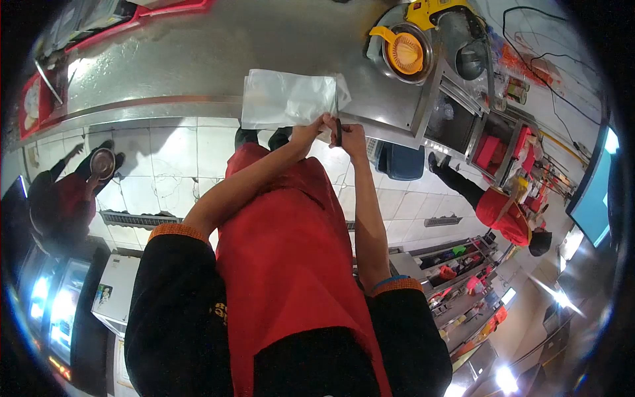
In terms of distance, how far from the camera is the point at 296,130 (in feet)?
1.55

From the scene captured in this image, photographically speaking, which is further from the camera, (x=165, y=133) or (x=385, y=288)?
(x=165, y=133)

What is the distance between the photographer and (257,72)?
44.0 cm

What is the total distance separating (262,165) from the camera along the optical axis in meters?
0.42

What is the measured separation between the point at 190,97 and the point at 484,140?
2045mm

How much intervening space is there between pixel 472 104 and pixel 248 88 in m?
1.00

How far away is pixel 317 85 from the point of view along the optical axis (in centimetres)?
48.2

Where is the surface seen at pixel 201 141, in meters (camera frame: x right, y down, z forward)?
(-0.780, -0.407, 1.229)

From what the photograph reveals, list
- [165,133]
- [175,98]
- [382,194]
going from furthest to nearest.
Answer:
[382,194]
[165,133]
[175,98]

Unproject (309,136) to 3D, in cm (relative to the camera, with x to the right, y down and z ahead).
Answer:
(-0.9, -15.5, 48.4)

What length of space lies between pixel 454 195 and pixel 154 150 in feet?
11.37

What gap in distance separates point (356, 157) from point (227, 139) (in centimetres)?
107.8

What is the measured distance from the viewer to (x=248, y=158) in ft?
1.73

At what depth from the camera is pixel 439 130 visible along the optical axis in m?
0.96

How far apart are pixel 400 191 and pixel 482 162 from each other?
94.9 centimetres

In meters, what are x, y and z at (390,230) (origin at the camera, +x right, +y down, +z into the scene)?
(0.957, 0.384, 2.392)

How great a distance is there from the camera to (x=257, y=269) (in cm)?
24.1

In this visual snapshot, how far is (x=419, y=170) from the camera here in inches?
47.73

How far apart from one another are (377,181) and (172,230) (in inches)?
72.43

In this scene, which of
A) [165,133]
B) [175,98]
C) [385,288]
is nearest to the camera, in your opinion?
[385,288]

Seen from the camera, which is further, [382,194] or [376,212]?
[382,194]

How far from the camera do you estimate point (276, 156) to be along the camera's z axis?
442 millimetres
